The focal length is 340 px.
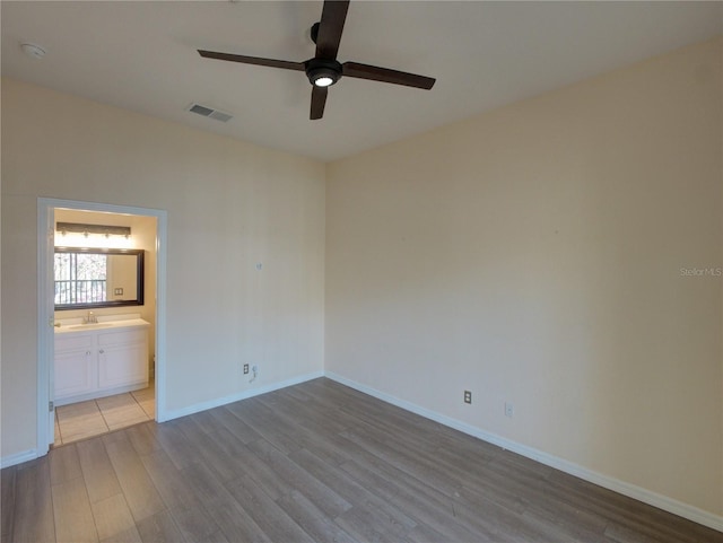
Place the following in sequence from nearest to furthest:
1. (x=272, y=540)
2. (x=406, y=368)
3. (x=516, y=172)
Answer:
(x=272, y=540), (x=516, y=172), (x=406, y=368)

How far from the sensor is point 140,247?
4727 millimetres

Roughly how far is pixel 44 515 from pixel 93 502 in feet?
0.80

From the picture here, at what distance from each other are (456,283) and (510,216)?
0.80 metres

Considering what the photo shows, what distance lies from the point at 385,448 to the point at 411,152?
3.00 metres

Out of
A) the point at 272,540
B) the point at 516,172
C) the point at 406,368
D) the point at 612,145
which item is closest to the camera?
the point at 272,540

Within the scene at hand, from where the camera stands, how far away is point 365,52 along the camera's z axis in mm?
2311

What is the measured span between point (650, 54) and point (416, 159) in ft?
6.51

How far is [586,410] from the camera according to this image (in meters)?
2.61

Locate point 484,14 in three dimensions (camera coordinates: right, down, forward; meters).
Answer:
(0.69, -1.45, 1.93)

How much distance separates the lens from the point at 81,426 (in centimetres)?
336

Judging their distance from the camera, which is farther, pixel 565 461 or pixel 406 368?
pixel 406 368

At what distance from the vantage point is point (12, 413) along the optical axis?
2707mm

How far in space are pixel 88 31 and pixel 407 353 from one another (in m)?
3.68

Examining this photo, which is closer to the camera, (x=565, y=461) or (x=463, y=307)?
(x=565, y=461)

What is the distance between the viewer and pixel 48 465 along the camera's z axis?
2.70 meters

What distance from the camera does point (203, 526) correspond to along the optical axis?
2.10 meters

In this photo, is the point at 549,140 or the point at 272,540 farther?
the point at 549,140

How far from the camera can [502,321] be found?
3072 millimetres

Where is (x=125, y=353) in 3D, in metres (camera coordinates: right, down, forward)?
(-2.87, 1.00, 4.18)

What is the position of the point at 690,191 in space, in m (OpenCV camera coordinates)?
(2.11, -0.51, 2.20)

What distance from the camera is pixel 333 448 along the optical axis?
9.89ft

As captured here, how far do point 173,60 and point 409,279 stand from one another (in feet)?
9.21
